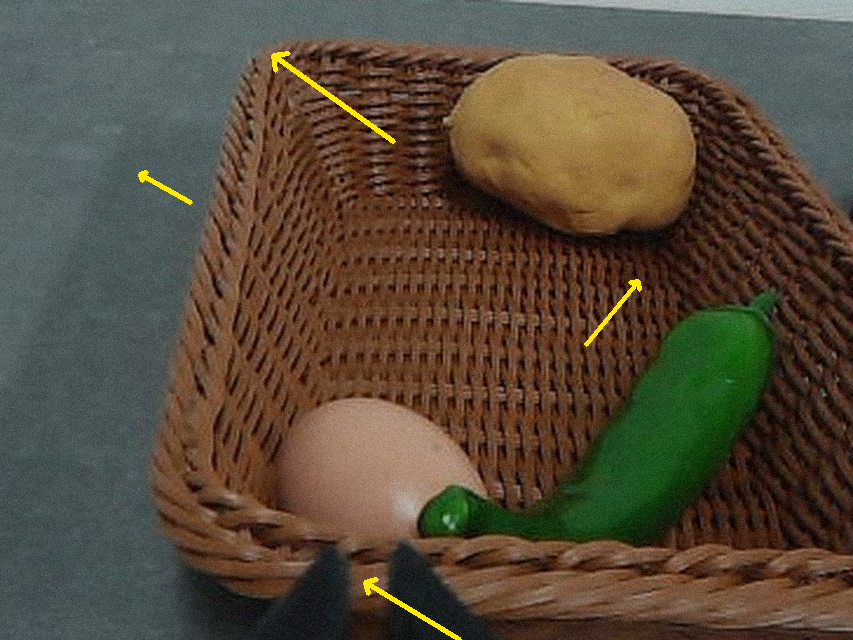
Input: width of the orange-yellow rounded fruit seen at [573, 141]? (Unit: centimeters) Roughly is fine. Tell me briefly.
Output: 6 centimeters
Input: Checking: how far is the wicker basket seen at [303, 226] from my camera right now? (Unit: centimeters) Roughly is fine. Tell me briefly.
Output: Approximately 37 centimeters.
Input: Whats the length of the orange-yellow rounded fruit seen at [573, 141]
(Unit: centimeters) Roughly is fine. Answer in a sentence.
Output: I'd guess 9 centimeters.
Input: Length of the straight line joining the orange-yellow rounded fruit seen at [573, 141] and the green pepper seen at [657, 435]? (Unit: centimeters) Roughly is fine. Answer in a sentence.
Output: I'd say 14 centimeters.
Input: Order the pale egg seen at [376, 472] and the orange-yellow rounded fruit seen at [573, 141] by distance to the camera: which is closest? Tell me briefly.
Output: The pale egg, it seems.
